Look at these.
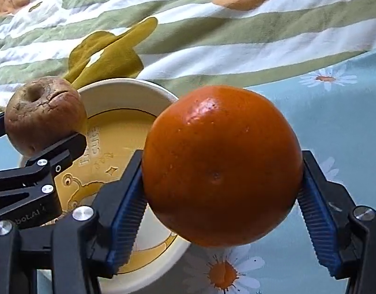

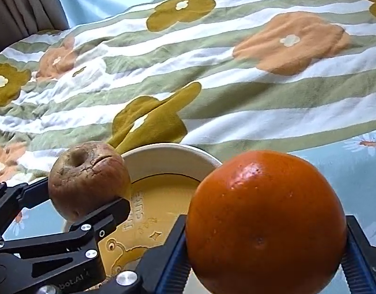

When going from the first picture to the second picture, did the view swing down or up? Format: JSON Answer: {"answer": "up"}
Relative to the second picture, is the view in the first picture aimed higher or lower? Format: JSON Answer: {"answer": "lower"}
